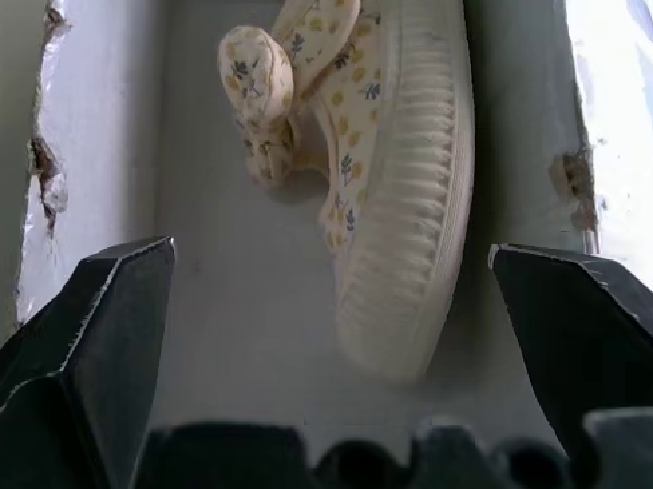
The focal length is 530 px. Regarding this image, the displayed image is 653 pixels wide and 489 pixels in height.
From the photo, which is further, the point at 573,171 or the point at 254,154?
the point at 254,154

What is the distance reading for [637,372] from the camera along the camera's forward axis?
6.6 cm

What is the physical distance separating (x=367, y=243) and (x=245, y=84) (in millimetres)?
63

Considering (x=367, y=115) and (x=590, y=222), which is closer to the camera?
(x=590, y=222)

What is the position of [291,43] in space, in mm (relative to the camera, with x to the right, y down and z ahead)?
(-12, -66, 171)

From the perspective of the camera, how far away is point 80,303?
6.5 centimetres

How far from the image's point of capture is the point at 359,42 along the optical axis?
0.533 feet

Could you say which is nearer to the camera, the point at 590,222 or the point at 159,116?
the point at 590,222

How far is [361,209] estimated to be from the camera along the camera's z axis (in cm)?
15.0

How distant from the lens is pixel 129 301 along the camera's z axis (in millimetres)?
74

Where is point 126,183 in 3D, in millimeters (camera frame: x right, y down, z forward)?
(-64, -20, 166)

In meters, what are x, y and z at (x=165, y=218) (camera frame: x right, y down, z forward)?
(-0.059, -0.010, 0.189)

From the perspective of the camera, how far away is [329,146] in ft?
0.539

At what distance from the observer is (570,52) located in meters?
0.126

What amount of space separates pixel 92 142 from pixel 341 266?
7.8 cm

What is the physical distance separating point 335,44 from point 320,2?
0.058 feet

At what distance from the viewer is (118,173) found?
0.160 m

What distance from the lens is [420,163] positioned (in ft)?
0.469

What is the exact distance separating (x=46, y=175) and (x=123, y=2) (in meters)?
0.084

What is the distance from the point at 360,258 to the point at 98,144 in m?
0.080
